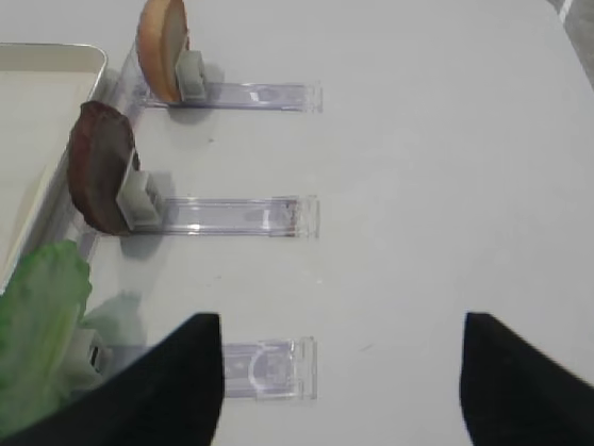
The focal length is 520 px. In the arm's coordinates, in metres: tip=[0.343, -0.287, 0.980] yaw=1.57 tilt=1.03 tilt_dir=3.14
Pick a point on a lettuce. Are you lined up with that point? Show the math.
Lettuce: at (43, 319)
Spot straight below the gripper: below the image
Offset right in the image: about -0.152 m
Offset up in the image: about 0.075 m
Image right, in the arm's axes = (cos(yaw), sin(yaw)) = (cos(1.57), sin(1.57)) = (0.001, 1.000)
Image up, in the arm's axes = (-sin(yaw), cos(yaw)) = (-1.000, 0.001)
Move = offset right * image right + offset up * image up = -0.152 * (0.001, 1.000) + 0.075 * (-1.000, 0.001) = (-0.075, -0.152) m
Target = tip + move = (0.343, -0.287) + (-0.075, -0.152) = (0.268, -0.439) m
Length of the move = sqrt((-0.075)^2 + (-0.152)^2) = 0.169 m
Lined up (within 0.02 m)? 0.169 >= 0.02, so no
